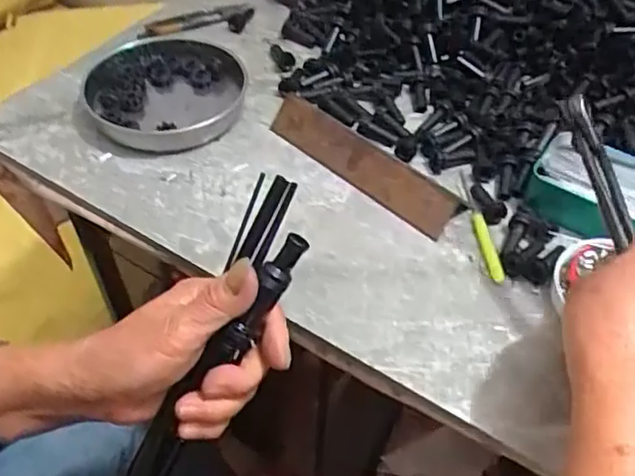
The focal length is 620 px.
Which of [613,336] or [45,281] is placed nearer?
[613,336]

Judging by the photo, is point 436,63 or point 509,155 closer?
point 509,155

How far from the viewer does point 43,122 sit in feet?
1.858

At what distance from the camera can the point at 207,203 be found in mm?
496

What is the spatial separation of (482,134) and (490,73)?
0.095 metres

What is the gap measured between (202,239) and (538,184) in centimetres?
26.3

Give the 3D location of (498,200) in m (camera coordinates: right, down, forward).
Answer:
(0.145, -0.030, 0.494)

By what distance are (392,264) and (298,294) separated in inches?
2.93

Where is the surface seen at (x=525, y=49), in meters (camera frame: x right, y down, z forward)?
(0.204, -0.185, 0.606)

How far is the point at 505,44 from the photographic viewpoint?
59.7 cm

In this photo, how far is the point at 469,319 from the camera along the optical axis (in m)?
0.423

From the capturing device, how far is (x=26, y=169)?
0.532m

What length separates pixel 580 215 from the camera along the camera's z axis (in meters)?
0.470

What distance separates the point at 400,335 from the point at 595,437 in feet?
0.553

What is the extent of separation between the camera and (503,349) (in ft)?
1.348

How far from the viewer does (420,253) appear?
1.508ft

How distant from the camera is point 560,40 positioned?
60.8cm

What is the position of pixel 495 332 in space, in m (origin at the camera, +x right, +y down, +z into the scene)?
(0.120, 0.064, 0.417)

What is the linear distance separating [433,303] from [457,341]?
32 millimetres

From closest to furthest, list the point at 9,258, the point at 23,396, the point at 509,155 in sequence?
1. the point at 23,396
2. the point at 509,155
3. the point at 9,258

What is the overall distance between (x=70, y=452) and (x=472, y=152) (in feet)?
1.535

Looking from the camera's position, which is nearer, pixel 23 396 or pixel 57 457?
pixel 23 396

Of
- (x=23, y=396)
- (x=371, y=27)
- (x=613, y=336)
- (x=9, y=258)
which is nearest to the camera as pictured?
(x=613, y=336)
